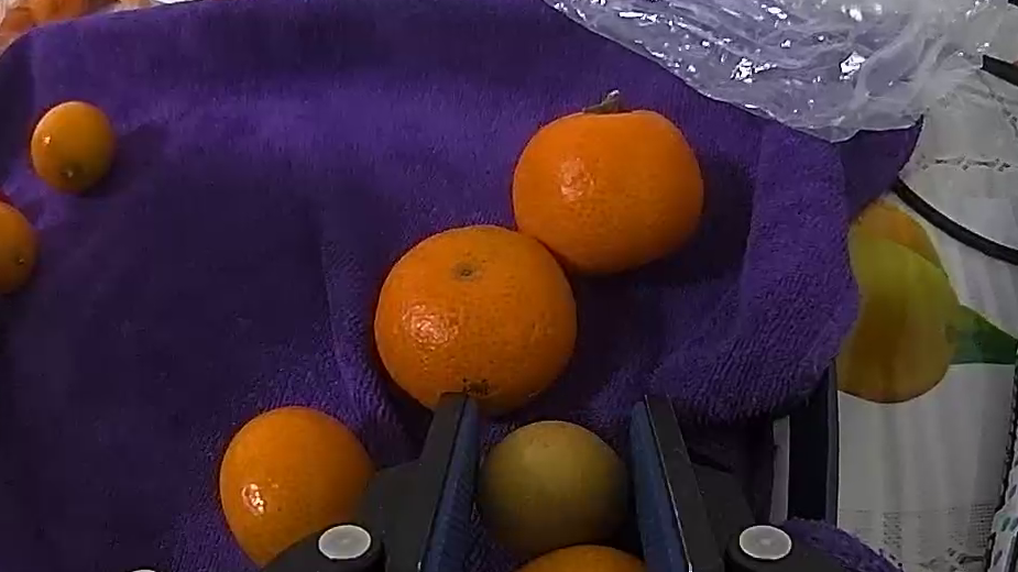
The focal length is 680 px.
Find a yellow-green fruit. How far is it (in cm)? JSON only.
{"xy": [899, 344], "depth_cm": 15.2}
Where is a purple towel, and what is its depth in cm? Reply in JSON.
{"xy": [294, 135], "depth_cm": 21.1}
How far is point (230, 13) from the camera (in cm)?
21.9
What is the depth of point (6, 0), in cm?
27.6
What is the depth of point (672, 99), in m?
0.173
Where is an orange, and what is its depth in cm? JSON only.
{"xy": [477, 315], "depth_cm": 12.7}
